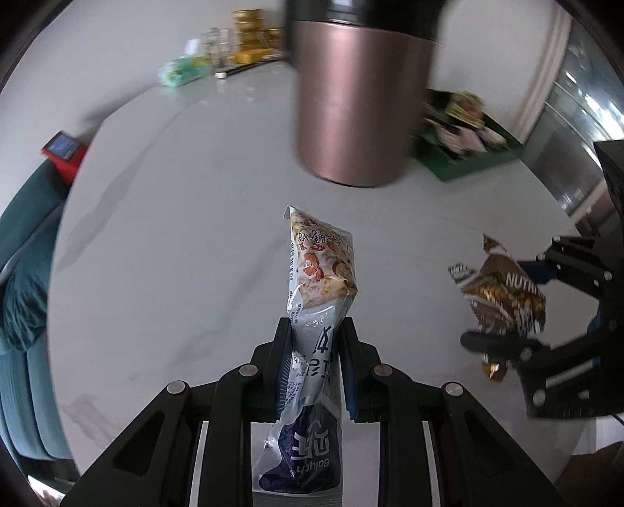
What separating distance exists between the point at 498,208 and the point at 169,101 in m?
0.68

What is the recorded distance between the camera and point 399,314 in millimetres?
176

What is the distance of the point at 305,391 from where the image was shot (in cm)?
7.6

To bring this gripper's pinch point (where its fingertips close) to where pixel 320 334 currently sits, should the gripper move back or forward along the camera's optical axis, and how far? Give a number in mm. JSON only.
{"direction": "back", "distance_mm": 40}

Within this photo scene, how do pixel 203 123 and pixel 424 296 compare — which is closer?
pixel 424 296

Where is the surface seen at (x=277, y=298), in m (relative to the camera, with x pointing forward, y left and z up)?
(0.181, 0.028, -0.027)

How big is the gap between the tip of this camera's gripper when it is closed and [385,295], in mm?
78

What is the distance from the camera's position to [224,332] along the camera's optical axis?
166mm

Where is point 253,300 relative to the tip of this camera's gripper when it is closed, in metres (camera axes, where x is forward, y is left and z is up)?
(0.048, 0.046, 0.006)

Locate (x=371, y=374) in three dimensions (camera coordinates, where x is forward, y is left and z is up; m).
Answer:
(0.072, -0.019, -0.037)

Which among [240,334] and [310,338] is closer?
[310,338]

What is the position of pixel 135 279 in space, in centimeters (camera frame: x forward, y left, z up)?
(18.3, 17.1, -1.5)

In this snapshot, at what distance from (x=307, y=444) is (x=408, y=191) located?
25.0cm

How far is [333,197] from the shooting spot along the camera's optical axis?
232 mm

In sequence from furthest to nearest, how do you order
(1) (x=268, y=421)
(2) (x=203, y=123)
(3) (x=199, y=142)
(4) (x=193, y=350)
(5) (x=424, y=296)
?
(2) (x=203, y=123), (3) (x=199, y=142), (5) (x=424, y=296), (4) (x=193, y=350), (1) (x=268, y=421)

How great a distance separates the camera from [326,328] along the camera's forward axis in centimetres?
9.1

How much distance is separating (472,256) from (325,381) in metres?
0.20

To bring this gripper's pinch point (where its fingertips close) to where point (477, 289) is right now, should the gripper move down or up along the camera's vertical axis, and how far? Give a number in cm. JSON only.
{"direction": "up", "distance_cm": 2.0}

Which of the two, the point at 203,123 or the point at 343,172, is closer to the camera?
the point at 343,172

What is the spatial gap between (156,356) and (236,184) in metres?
0.19

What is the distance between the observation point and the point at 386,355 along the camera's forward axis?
161 millimetres

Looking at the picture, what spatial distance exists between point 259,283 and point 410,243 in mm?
137

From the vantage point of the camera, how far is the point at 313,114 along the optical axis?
18.7 centimetres

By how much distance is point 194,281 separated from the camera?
0.606 ft

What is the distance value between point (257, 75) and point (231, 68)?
139mm

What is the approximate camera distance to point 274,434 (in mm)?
73

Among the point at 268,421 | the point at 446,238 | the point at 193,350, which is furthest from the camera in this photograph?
the point at 446,238
